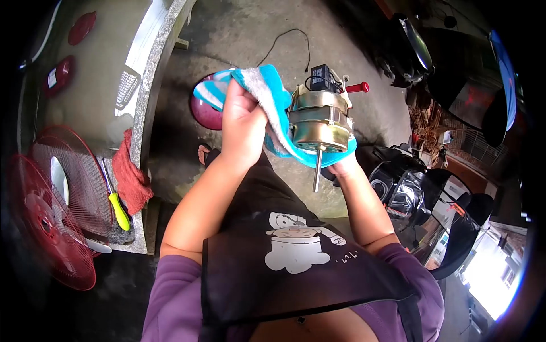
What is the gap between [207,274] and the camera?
0.602 feet

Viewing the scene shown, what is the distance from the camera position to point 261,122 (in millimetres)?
207

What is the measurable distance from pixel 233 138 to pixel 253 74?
0.087 m

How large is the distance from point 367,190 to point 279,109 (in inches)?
9.95

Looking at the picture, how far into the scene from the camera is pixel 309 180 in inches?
69.04

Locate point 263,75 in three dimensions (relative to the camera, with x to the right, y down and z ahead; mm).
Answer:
(-3, -122, 188)

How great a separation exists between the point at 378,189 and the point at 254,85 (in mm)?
1422

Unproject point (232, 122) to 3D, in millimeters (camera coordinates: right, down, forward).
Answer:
(-42, -67, 209)

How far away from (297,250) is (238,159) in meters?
0.148

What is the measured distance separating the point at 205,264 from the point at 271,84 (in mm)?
236

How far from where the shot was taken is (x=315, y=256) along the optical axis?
216 millimetres

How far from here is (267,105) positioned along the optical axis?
0.192 metres

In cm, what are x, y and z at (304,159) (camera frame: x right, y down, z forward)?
(6.0, -2.6, 26.8)

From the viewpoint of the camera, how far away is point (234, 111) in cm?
20.8

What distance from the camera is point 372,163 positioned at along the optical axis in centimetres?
128.3

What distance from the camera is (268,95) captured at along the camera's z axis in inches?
7.38

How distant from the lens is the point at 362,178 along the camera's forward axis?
0.316 m

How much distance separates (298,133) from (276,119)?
4.2 centimetres
